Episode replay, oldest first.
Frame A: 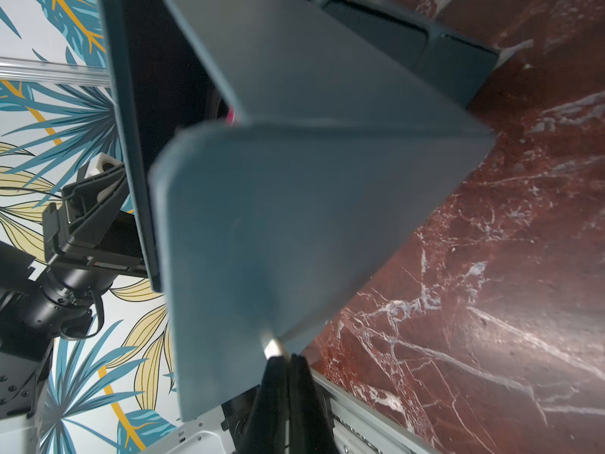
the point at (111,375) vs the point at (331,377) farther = the point at (111,375)
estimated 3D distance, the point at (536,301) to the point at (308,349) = 14.1 inches
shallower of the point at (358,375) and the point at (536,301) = the point at (536,301)
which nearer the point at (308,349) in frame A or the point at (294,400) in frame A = the point at (294,400) in frame A
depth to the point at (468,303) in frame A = 8.8 inches
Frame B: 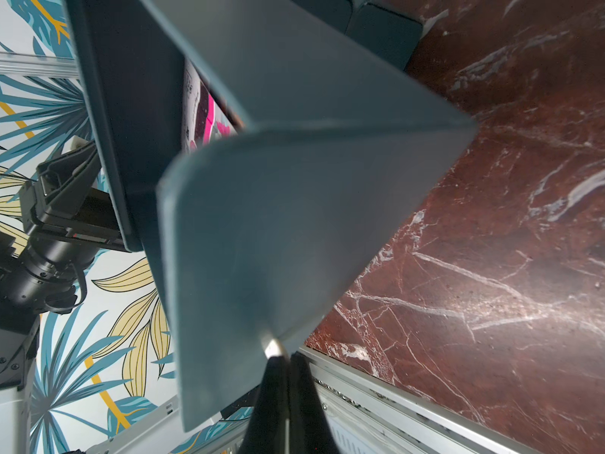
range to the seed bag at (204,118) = 6.6 inches
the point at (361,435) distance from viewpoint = 14.3 inches
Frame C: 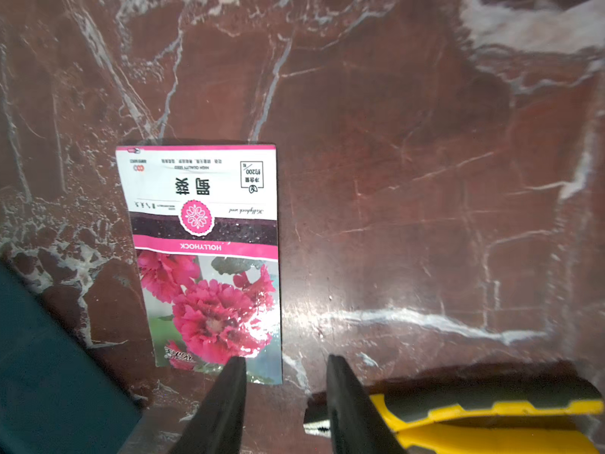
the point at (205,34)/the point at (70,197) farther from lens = the point at (70,197)
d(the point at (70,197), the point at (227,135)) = 5.6 inches
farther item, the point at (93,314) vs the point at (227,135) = the point at (93,314)
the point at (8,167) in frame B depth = 21.8 inches
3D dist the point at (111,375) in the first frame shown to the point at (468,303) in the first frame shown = 30.1 inches
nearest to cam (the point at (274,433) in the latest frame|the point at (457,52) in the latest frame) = the point at (457,52) in the latest frame
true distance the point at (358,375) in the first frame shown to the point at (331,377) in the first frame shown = 2.9 inches
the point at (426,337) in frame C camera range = 6.8 inches
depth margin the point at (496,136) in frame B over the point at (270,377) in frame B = 4.1 inches
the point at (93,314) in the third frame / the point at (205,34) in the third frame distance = 9.4 inches
